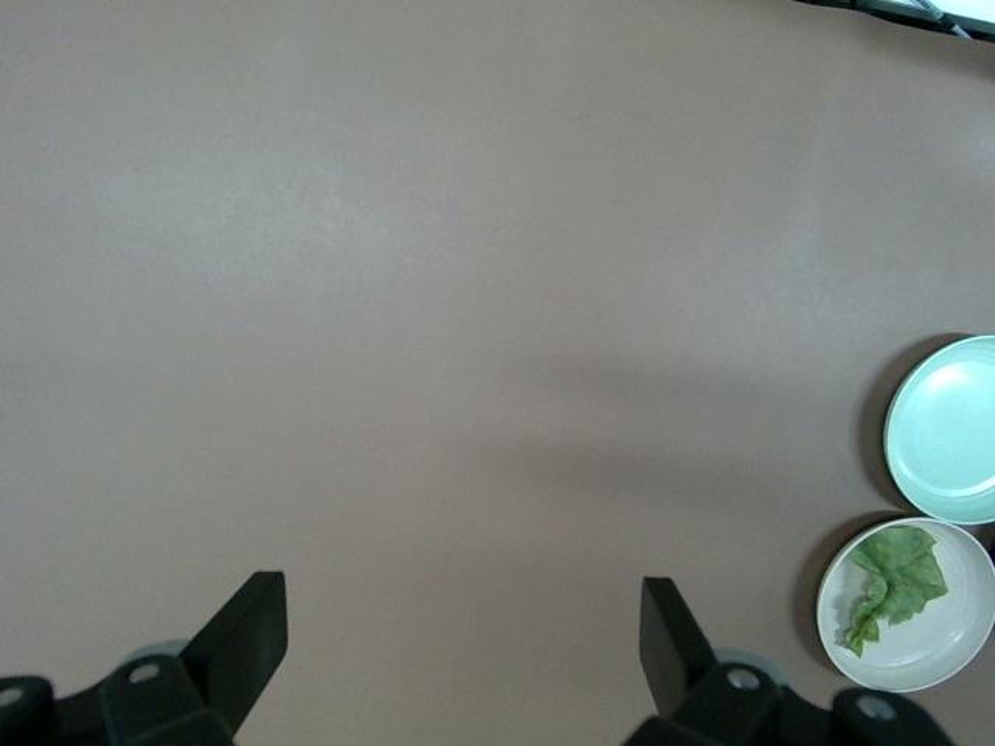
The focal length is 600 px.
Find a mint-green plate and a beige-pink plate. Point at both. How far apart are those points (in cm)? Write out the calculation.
Mint-green plate: pixel (947, 435), depth: about 62.2 cm
Beige-pink plate: pixel (933, 653), depth: about 65.2 cm
Gap across the image: about 24.1 cm
Depth gap = 65.2 - 62.2 = 3.0 cm
Total distance = sqrt(gap across the image^2 + depth gap^2) = sqrt(24.1^2 + 3.0^2) = 24.3 cm
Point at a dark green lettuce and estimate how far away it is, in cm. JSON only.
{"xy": [893, 577], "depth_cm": 63.9}
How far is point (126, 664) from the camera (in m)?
0.111
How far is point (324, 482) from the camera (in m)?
0.604
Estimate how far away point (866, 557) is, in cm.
63.6
